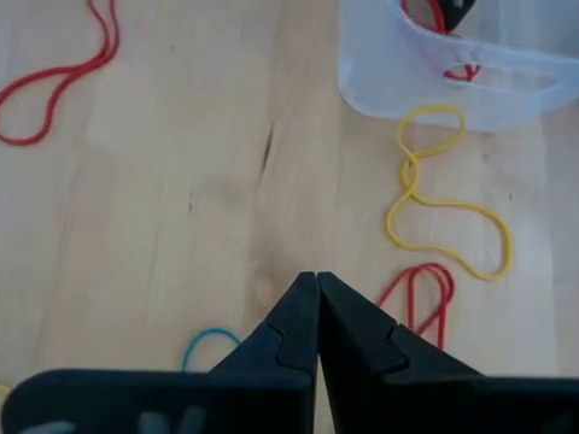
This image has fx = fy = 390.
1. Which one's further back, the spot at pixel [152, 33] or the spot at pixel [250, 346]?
The spot at pixel [152, 33]
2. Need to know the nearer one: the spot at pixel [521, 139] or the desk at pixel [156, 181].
The desk at pixel [156, 181]
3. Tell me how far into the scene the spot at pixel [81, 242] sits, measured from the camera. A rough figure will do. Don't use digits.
Nineteen centimetres
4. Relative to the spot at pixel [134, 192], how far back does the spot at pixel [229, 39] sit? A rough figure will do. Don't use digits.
Three centimetres
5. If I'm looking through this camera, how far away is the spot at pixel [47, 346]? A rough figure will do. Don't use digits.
Seventeen centimetres
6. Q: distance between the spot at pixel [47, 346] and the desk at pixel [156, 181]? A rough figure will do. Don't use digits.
Nine centimetres
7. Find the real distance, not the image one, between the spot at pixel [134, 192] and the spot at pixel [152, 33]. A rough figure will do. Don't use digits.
Ten centimetres
